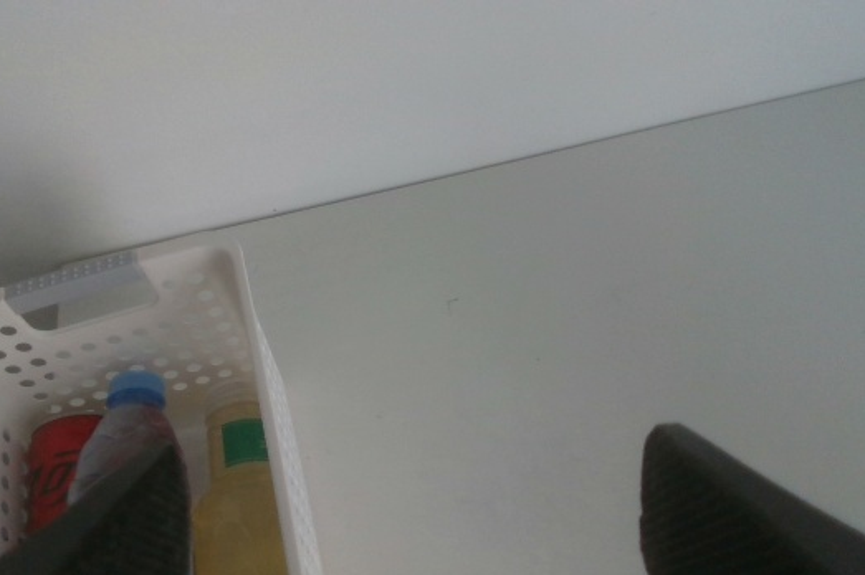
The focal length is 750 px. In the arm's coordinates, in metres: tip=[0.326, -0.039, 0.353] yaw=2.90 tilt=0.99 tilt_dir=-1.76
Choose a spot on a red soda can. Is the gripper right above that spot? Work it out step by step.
Red soda can: pixel (63, 458)
Where the gripper would land: below the image
Offset right in the image ~ -0.215 m
Offset up in the image ~ 0.132 m
Image right, in the arm's axes = (cos(yaw), sin(yaw)) = (cos(2.90), sin(2.90)) = (-0.971, 0.239)
Image up, in the arm's axes = (-sin(yaw), cos(yaw)) = (-0.239, -0.971)
Move = offset right * image right + offset up * image up = -0.215 * (-0.971, 0.239) + 0.132 * (-0.239, -0.971) = (0.177, -0.180) m
Goal = tip + move = (0.326, -0.039) + (0.177, -0.180) = (0.503, -0.219) m
Length of the move = sqrt(0.177**2 + (-0.180)**2) = 0.252 m
Lined up (within 0.02 m)? 0.252 >= 0.02, so no
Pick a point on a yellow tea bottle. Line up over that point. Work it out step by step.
Yellow tea bottle: pixel (240, 494)
Where the gripper would land: below the image
Offset right in the image ~ -0.111 m
Offset up in the image ~ 0.107 m
Image right, in the arm's axes = (cos(yaw), sin(yaw)) = (cos(2.90), sin(2.90)) = (-0.971, 0.239)
Image up, in the arm's axes = (-sin(yaw), cos(yaw)) = (-0.239, -0.971)
Move = offset right * image right + offset up * image up = -0.111 * (-0.971, 0.239) + 0.107 * (-0.239, -0.971) = (0.082, -0.130) m
Goal = tip + move = (0.326, -0.039) + (0.082, -0.130) = (0.408, -0.169) m
Length of the move = sqrt(0.082**2 + (-0.130)**2) = 0.154 m
Lined up before moving (within 0.02 m)? 0.154 >= 0.02, so no
